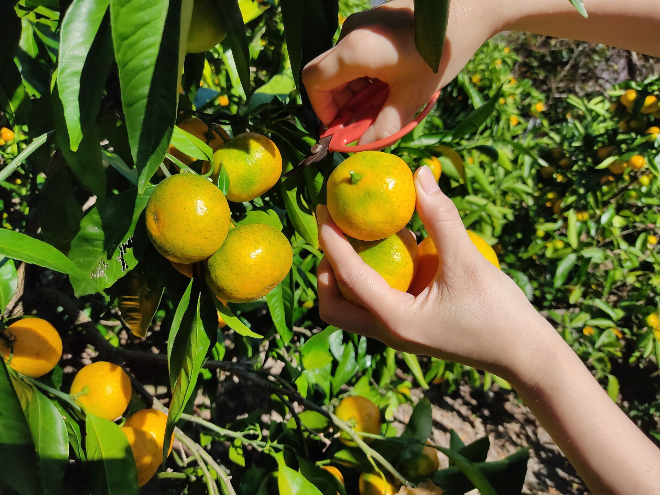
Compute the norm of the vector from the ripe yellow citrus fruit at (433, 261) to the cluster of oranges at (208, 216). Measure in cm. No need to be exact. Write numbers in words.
sixteen centimetres
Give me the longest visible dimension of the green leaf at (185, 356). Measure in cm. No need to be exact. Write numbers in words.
ten centimetres
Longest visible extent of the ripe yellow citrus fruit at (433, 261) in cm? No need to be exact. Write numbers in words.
six centimetres
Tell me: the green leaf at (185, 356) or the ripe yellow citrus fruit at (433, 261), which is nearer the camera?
the green leaf
